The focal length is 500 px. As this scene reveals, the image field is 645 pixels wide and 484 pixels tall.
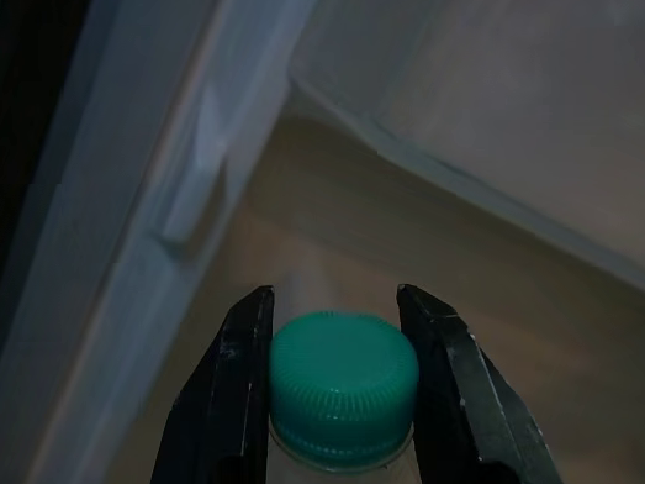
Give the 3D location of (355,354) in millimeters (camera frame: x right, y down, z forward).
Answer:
(6, 19, 85)

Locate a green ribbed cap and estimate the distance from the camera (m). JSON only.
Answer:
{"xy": [342, 384], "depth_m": 0.079}

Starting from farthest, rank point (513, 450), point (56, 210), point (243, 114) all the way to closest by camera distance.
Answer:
point (56, 210)
point (243, 114)
point (513, 450)

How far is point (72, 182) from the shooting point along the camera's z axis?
17.1cm

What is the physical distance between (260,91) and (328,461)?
8.6 cm

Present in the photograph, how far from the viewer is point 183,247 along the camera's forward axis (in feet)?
0.476

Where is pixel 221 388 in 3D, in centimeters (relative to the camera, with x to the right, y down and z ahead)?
(-1.6, 2.3, 7.6)

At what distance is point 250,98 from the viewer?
124 millimetres

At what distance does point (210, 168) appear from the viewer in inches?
5.04

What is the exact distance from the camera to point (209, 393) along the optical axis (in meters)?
0.075

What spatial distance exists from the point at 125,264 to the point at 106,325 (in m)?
0.027

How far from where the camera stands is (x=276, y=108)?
0.415 feet

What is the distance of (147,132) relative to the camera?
0.163m

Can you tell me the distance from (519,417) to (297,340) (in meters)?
0.038

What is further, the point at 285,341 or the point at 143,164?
the point at 143,164

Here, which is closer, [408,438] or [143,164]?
[408,438]

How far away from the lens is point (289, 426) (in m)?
0.082

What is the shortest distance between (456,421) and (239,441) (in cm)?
3.2
